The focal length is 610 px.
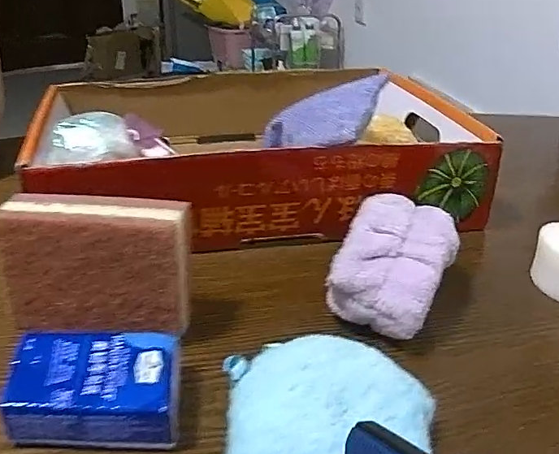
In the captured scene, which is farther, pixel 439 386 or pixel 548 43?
pixel 548 43

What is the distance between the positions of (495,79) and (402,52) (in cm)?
46.3

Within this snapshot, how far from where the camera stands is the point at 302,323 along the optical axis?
1.086ft

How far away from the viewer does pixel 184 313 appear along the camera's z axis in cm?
30.7

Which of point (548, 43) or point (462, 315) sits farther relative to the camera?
point (548, 43)

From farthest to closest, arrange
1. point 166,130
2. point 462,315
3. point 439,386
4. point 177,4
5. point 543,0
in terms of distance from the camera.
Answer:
point 177,4
point 543,0
point 166,130
point 462,315
point 439,386

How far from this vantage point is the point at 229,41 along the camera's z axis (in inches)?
104.39

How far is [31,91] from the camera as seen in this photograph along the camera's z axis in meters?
3.818

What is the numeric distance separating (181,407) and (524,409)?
168 mm

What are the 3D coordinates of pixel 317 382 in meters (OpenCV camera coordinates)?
(0.016, 0.060, 0.232)

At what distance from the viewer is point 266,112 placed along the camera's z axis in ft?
1.942

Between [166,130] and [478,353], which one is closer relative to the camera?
[478,353]

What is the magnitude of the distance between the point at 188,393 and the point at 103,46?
411.6cm

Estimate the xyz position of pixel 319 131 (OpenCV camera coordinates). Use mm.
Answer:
(26, -59, 380)

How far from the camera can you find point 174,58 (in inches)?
120.70

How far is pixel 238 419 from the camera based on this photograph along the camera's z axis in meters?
0.225

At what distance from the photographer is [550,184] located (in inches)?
21.11

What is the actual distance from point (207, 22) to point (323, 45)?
92.2 cm

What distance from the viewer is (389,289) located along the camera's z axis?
0.301 metres

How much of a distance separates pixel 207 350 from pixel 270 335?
0.036 meters

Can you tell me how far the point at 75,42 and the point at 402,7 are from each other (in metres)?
3.524

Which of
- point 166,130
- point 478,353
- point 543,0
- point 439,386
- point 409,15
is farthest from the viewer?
point 409,15

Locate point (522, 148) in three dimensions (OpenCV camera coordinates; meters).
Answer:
(0.268, -0.088, 0.625)
